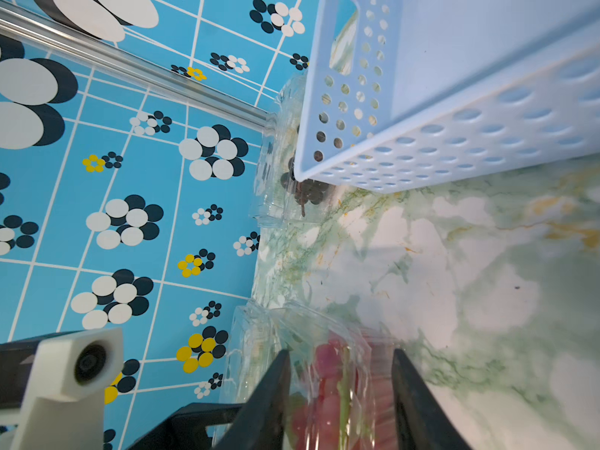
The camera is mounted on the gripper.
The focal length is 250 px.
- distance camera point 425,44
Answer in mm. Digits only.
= 201
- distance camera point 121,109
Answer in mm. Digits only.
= 569
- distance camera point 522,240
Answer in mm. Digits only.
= 114
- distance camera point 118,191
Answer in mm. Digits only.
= 562
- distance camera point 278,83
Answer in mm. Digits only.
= 554
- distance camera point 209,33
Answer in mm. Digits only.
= 464
